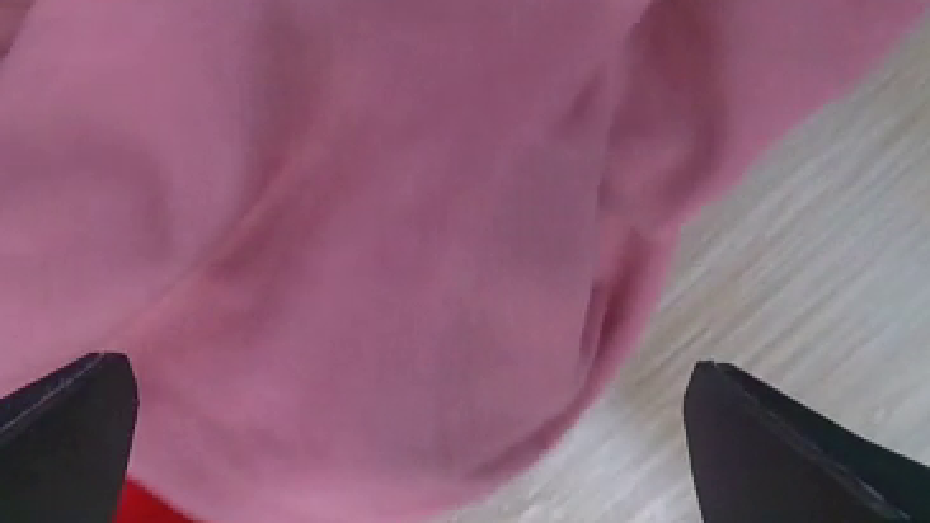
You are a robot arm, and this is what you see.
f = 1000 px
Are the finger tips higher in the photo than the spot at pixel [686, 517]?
Yes.
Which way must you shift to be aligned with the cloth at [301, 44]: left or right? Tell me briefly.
Left, that's it.
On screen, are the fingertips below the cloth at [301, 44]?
Yes.
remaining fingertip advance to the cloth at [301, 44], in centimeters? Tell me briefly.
7.8 cm forward.
